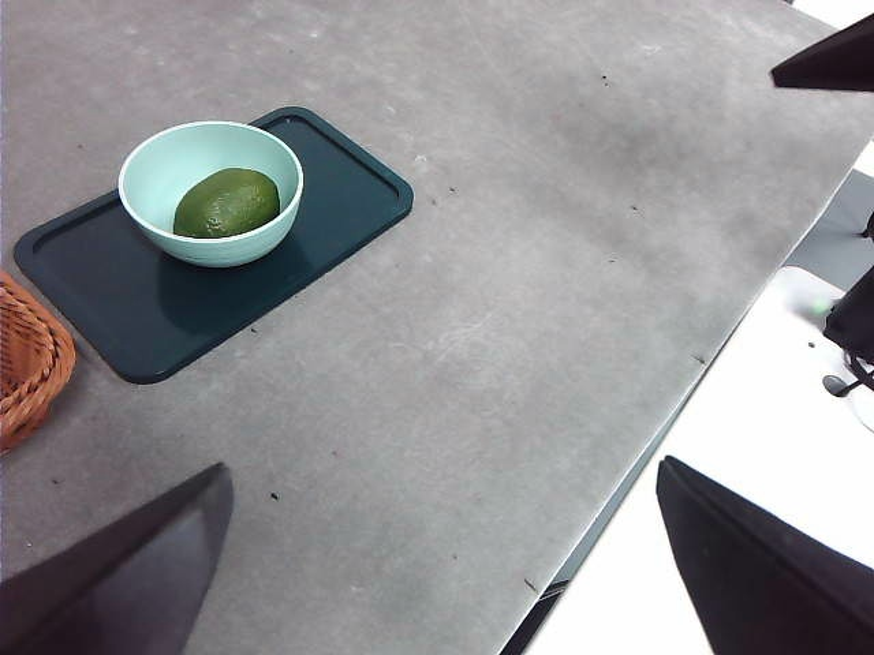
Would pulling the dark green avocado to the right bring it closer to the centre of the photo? Yes.
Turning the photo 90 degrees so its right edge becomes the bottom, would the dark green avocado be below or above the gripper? Above.
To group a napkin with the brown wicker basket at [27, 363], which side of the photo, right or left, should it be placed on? Left.
